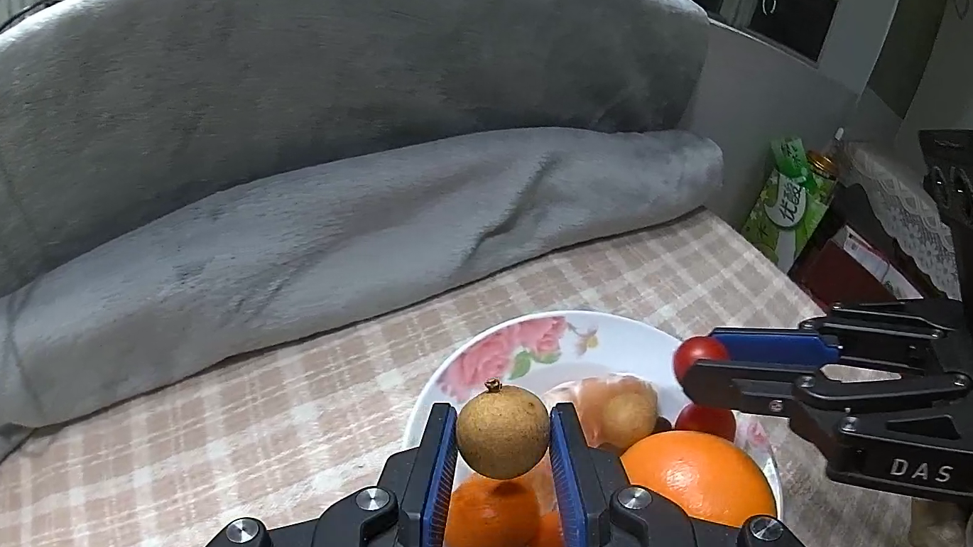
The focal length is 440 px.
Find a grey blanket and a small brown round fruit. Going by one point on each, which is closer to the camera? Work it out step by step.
Grey blanket: at (289, 256), depth ≈ 20.5 cm
Small brown round fruit: at (502, 426), depth ≈ 10.6 cm
Depths: 10.6 < 20.5
Closer to the camera: small brown round fruit
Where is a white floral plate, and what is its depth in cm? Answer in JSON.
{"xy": [541, 352], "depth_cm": 21.7}
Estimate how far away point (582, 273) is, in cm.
30.5
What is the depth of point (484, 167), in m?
0.262
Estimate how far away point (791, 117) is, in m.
0.549
